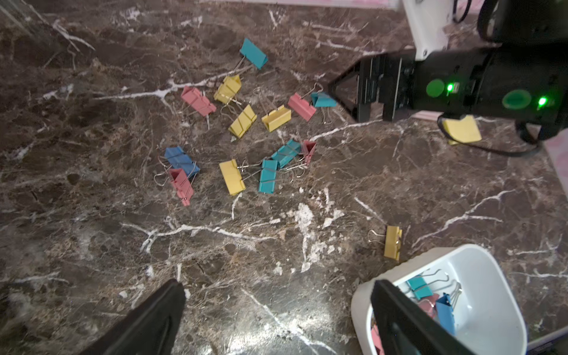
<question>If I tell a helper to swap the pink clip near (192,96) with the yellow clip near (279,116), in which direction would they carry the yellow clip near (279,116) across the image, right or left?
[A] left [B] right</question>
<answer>A</answer>
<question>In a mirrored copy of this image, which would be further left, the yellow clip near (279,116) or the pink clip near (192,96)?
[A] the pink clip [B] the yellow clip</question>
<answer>B</answer>
